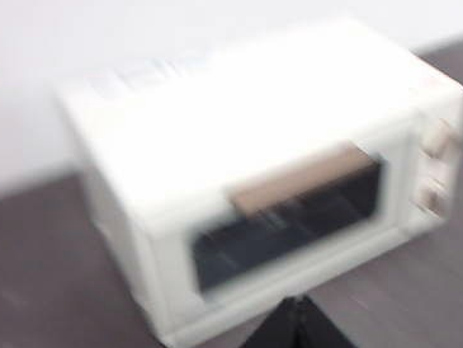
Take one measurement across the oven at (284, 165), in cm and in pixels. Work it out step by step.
True span ≈ 28.6 cm
Edges: (245, 40), (321, 282)
Apparent span = sqrt((321 - 245)^2 + (282 - 40)^2) = 254 px
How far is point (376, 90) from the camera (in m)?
0.581
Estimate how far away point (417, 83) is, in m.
0.591
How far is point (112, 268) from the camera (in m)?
0.688
